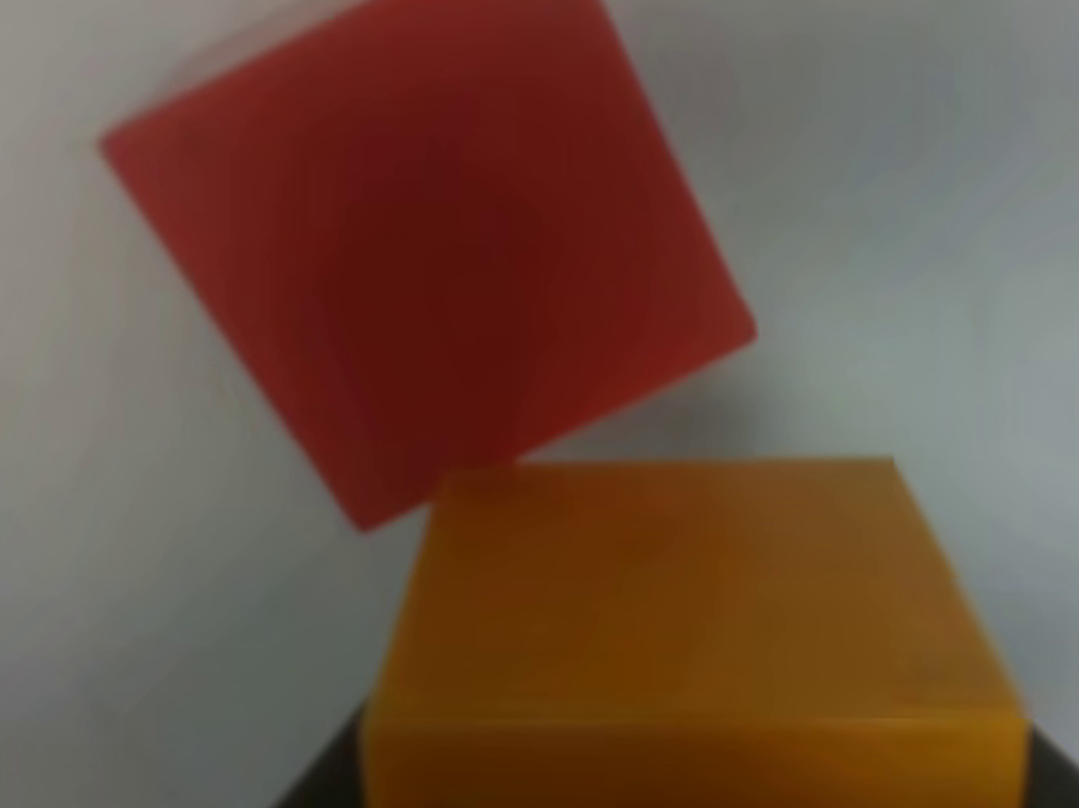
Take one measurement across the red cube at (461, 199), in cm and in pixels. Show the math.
Real span ≈ 4.2 cm
Endpoints: (216, 322), (650, 105)
Span in the image = √((650 - 216)² + (322 - 105)²) = 485 px
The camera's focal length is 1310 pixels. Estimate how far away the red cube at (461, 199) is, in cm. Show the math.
Depth = focal length × real span / span in the image = 1310 × 4.2 / 485 = 11.3 cm
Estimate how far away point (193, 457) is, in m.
0.15
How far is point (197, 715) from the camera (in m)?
0.17
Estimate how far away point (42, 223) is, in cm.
14.1
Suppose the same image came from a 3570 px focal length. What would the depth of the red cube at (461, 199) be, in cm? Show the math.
Depth = focal length × real span / span in the image = 3570 × 4.2 / 485 = 30.9 cm
